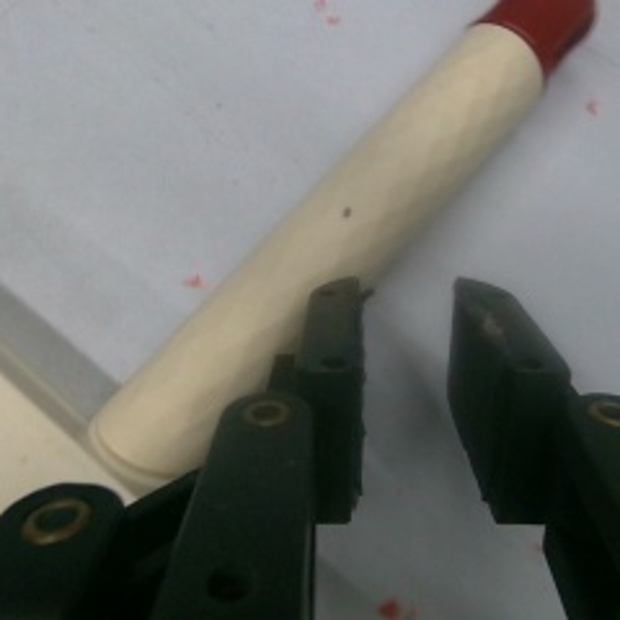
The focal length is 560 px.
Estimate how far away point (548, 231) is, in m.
0.134
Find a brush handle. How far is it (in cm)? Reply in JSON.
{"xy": [357, 244], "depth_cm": 11.3}
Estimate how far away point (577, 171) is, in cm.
14.0
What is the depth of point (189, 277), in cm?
12.3
